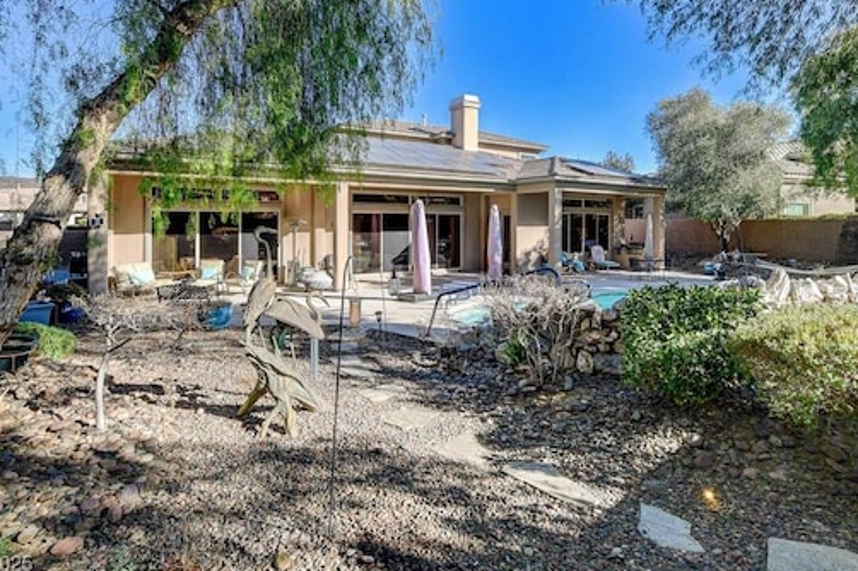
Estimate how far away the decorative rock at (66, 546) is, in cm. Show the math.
Edges: (49, 552), (84, 540)
True size ≈ 19.8 cm
Apparent size = sqrt((84 - 49)^2 + (552 - 540)^2) = 37 px
Focal length ≈ 510 px
Distance from the camera = focal length * true size / apparent size = 510 * 19.8 / 37 = 272.9 cm
